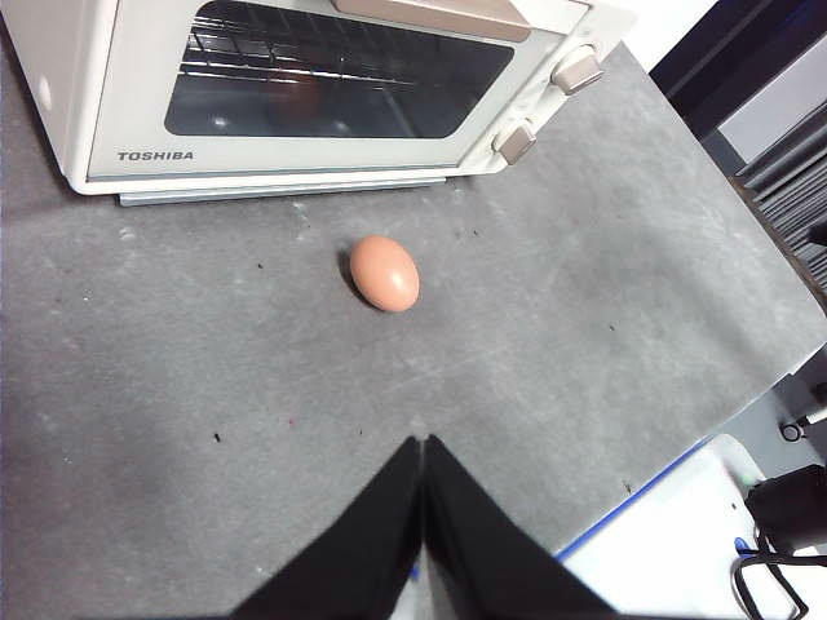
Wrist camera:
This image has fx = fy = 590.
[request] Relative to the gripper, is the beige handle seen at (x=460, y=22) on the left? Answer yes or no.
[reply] no
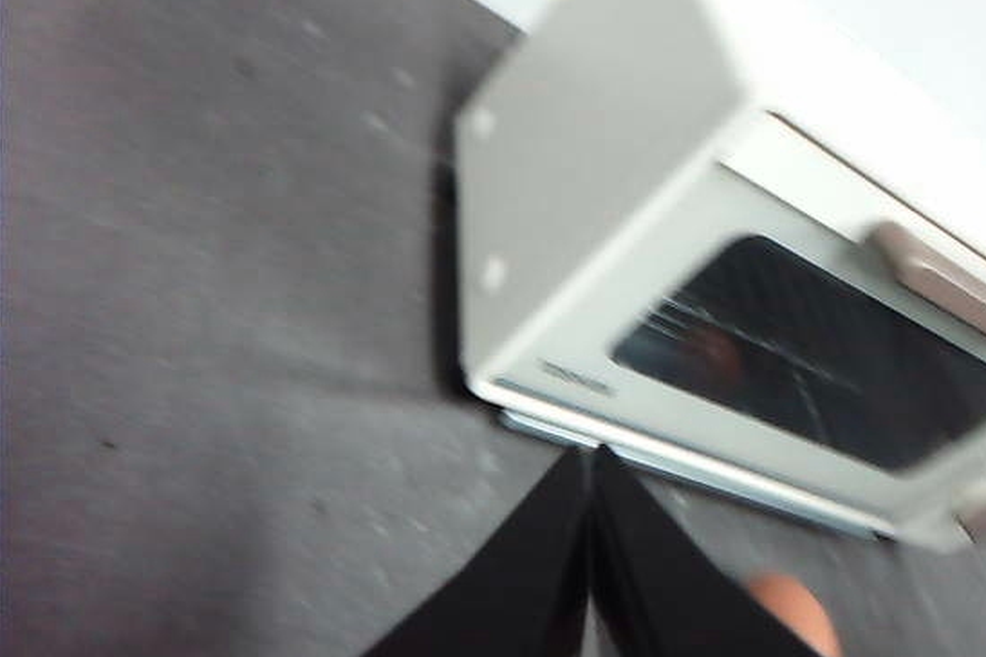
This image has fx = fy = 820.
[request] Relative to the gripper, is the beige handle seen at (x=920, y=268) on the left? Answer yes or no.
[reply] no
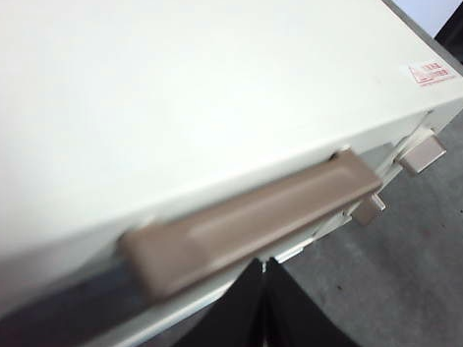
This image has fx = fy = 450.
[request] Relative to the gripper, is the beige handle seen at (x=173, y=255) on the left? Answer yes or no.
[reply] yes
